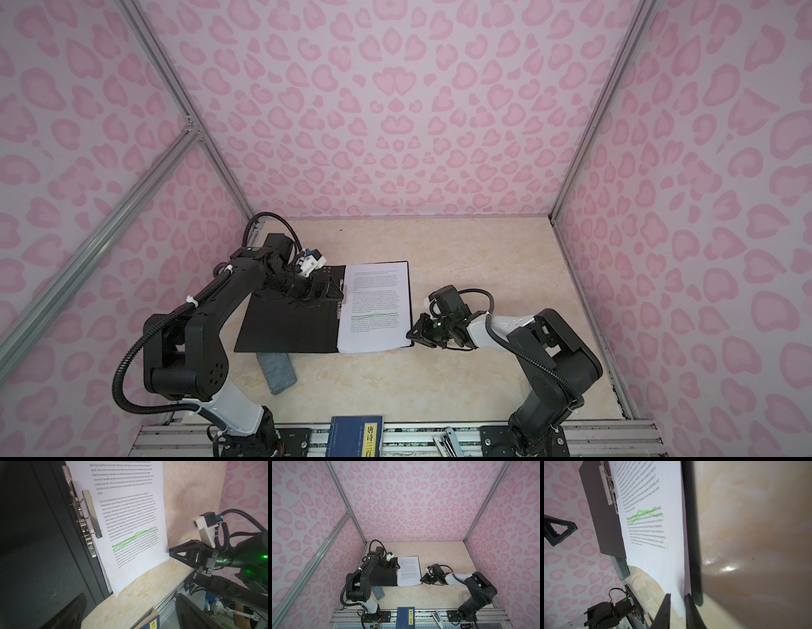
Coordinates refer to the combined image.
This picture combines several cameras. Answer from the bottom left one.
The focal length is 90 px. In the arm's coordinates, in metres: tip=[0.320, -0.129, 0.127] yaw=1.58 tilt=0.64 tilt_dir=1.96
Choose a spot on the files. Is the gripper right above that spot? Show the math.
Files: pixel (130, 519)
Where the gripper would land: (96, 559)
Offset right in the picture: about 0.083 m
Offset up in the picture: about 0.073 m
Picture right, in the arm's axes = (cos(yaw), sin(yaw)) = (cos(1.58), sin(1.58)) = (-0.009, 1.000)
Picture up, in the arm's axes = (-sin(yaw), cos(yaw)) = (-1.000, -0.009)
Move = offset right * picture right + offset up * picture up = 0.083 * (-0.009, 1.000) + 0.073 * (-1.000, -0.009) = (-0.074, 0.082) m
New position = tip + move = (0.320, -0.129) + (-0.074, 0.082) = (0.246, -0.047) m
Length of the move = sqrt((-0.074)^2 + 0.082^2) = 0.110 m
Lined up (within 0.02 m)? 0.110 >= 0.02, so no
